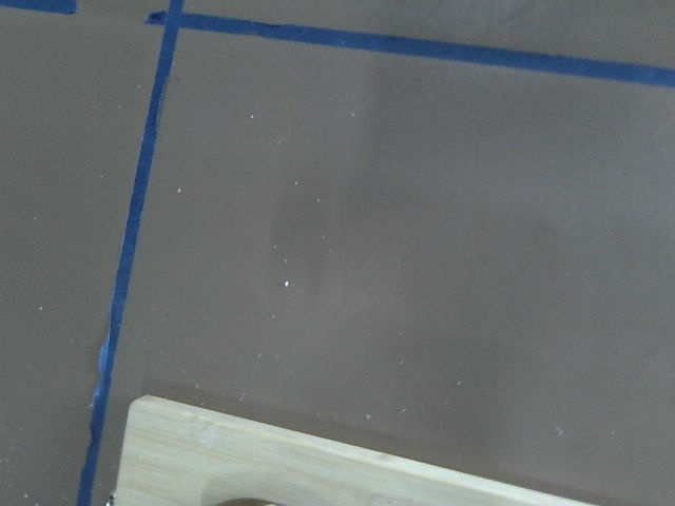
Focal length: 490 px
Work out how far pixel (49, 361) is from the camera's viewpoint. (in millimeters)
approximately 330 mm
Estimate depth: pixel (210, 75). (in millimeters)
approximately 311 mm
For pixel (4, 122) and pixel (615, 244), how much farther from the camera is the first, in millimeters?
approximately 69 mm
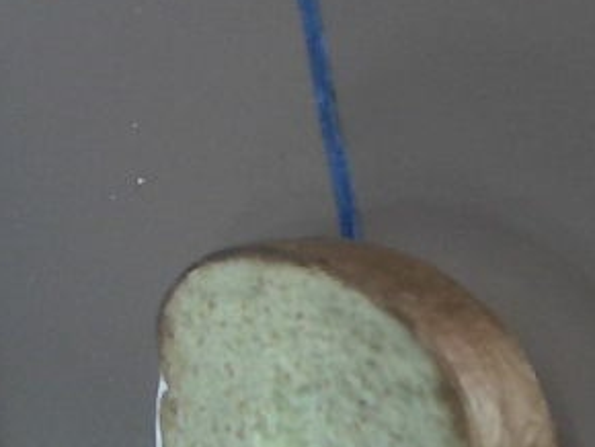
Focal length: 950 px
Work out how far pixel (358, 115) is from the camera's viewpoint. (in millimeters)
approximately 325 mm
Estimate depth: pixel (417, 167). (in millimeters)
approximately 309 mm
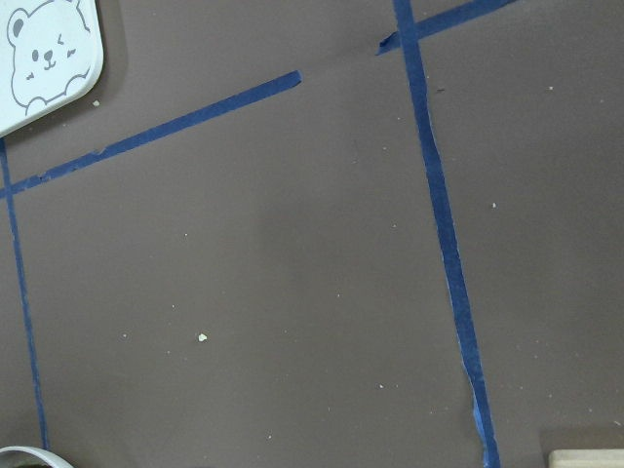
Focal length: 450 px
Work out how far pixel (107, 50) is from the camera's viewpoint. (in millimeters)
approximately 370 mm
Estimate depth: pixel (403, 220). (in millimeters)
approximately 269 mm
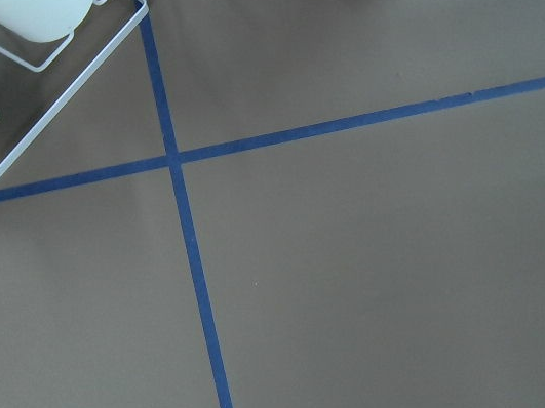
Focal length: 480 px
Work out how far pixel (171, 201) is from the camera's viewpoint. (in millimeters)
approximately 394 mm
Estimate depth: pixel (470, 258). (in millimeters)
approximately 421 mm
